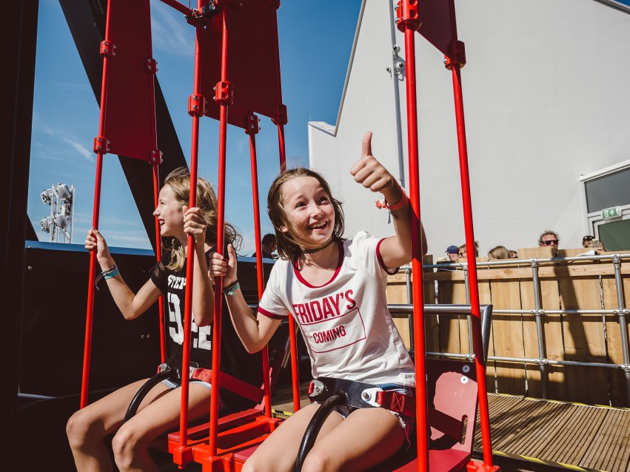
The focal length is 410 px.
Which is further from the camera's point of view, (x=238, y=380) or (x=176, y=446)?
(x=238, y=380)

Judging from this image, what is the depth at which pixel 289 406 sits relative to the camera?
10.4ft

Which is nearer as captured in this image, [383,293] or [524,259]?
[383,293]

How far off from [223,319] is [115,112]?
4.73 feet

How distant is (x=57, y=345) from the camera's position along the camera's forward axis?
8.02 ft

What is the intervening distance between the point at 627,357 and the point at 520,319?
87 cm

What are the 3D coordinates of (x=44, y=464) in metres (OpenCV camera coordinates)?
(-1.52, 1.28, 2.28)

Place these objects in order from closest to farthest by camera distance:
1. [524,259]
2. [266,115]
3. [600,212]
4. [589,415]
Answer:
[266,115] → [589,415] → [524,259] → [600,212]

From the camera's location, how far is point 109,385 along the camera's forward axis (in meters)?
2.69

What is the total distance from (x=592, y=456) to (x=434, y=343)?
2466mm

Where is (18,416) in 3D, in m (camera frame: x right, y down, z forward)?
(-1.59, 0.97, 2.19)

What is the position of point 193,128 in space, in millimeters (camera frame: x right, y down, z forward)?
(-476, -421, 1611)

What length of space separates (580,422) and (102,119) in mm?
3572

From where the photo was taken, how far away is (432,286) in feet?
15.6

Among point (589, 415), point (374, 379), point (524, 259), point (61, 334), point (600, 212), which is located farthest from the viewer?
point (600, 212)

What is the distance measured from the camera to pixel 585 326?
3.85 meters

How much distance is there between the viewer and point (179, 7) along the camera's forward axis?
2264mm

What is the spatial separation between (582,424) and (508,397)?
3.10 feet

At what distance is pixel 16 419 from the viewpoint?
195cm

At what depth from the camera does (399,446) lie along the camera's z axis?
129cm

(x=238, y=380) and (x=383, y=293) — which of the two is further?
(x=238, y=380)

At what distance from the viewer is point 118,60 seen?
2490 mm

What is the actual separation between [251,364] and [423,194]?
27.9ft
